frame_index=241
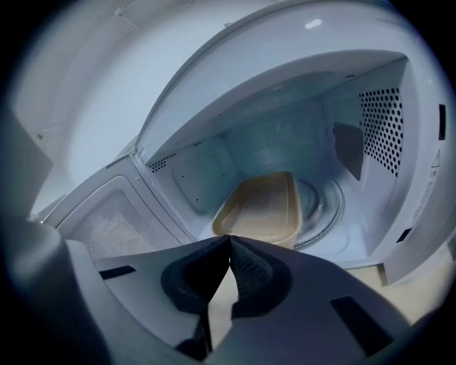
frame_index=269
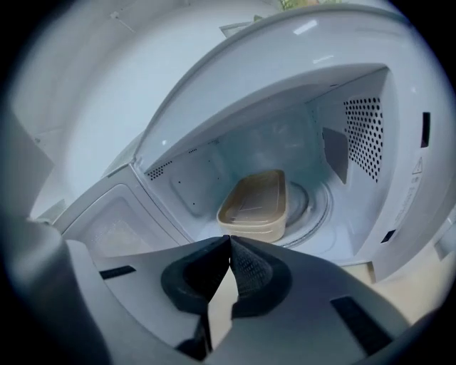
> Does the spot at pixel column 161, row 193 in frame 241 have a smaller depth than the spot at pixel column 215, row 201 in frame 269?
Yes
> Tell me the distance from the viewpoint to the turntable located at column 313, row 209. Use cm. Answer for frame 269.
16.5 cm
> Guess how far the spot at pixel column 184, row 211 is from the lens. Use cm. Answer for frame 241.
20.4 cm
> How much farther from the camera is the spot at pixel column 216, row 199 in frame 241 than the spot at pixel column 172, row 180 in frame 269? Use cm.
7.7 cm
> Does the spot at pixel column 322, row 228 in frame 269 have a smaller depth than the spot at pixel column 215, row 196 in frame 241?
Yes
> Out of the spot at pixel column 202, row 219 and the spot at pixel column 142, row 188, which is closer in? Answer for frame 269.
The spot at pixel column 142, row 188
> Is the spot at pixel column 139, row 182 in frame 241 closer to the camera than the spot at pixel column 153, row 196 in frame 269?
Yes
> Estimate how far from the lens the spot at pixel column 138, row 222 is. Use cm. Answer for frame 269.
15.1 cm
